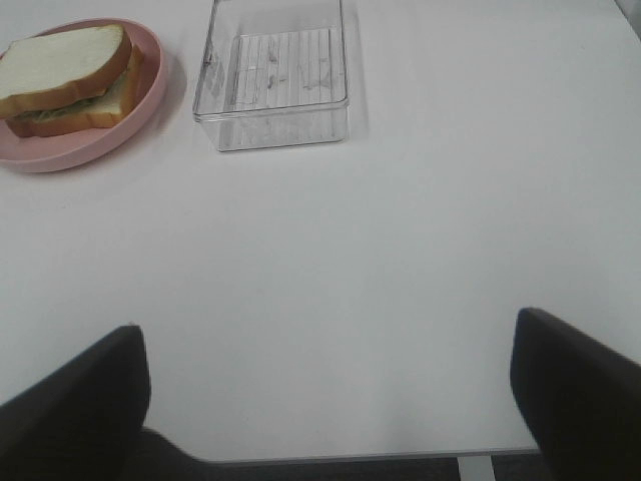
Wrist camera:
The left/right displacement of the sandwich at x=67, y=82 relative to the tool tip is 22.1 centimeters to the left.
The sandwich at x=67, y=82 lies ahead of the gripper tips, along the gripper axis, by 37.6 centimeters.
